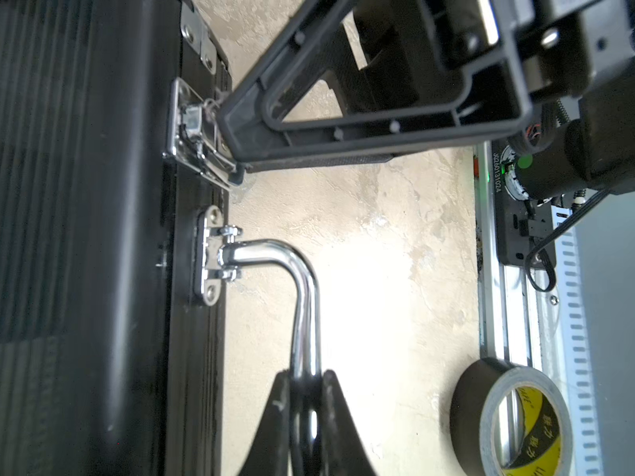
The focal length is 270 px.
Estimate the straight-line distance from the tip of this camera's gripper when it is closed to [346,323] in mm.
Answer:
140

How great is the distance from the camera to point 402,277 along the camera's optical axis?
25.4cm

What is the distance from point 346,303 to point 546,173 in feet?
0.762

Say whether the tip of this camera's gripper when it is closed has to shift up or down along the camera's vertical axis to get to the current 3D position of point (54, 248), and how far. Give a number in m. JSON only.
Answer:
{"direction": "up", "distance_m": 0.046}

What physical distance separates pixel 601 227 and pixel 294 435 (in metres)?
0.448

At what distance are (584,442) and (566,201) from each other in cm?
23.1

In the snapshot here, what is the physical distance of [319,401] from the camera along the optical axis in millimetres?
82

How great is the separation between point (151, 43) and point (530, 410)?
0.378m

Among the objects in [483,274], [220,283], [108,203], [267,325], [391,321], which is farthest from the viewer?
[483,274]

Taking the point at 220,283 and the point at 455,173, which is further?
the point at 455,173

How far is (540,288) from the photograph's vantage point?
0.293 meters

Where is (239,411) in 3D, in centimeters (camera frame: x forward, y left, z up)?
(19.9, 5.9, -12.1)

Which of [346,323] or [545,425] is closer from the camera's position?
[346,323]

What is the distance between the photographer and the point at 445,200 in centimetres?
27.9

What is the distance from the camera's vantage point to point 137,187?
0.068 meters

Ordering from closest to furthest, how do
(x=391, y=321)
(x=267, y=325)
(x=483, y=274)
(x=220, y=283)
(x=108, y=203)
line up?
1. (x=108, y=203)
2. (x=220, y=283)
3. (x=267, y=325)
4. (x=391, y=321)
5. (x=483, y=274)

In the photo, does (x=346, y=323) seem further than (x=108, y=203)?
Yes

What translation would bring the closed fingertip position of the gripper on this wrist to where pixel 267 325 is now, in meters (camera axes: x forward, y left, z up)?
(0.116, 0.036, -0.017)

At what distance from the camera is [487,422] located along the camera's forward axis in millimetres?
225

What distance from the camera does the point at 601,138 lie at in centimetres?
22.0

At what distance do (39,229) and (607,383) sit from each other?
1.569ft

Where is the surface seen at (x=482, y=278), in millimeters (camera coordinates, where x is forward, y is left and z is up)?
(281, -169, -39)

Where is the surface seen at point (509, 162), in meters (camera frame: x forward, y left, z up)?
(0.294, -0.207, 0.076)

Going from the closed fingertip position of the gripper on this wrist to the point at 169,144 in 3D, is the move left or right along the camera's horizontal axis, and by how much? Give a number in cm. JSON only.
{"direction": "left", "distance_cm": 3.9}

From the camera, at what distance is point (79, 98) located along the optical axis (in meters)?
0.069

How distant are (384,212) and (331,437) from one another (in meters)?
0.210

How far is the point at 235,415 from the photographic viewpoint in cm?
19.8
